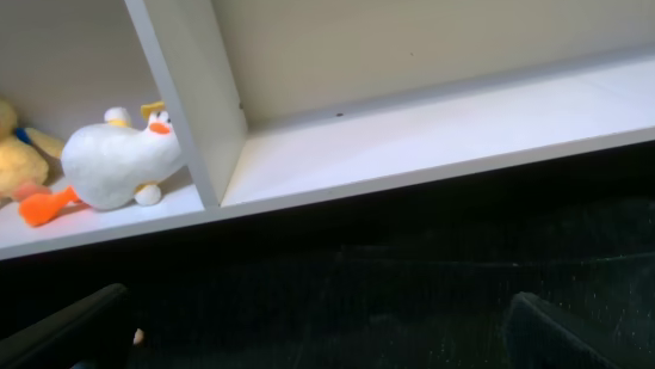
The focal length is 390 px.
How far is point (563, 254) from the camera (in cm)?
31.8
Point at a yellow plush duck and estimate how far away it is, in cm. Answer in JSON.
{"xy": [7, 165], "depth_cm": 40.3}
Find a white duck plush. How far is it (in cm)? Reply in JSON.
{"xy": [119, 159], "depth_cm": 33.3}
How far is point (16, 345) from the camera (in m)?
0.067
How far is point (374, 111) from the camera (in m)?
0.441
